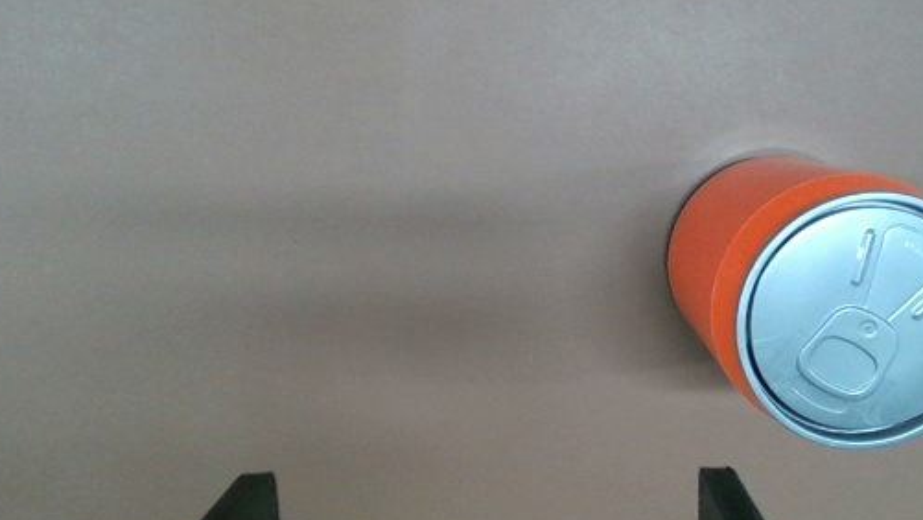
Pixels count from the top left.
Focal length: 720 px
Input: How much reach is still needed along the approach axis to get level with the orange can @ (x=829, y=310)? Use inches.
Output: 11.0 inches
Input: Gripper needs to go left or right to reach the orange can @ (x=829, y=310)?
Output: Right
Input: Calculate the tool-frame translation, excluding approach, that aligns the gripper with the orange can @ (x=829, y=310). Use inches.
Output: Right 7.8 inches / down 1.2 inches
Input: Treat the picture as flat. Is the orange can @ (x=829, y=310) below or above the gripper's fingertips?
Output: Above
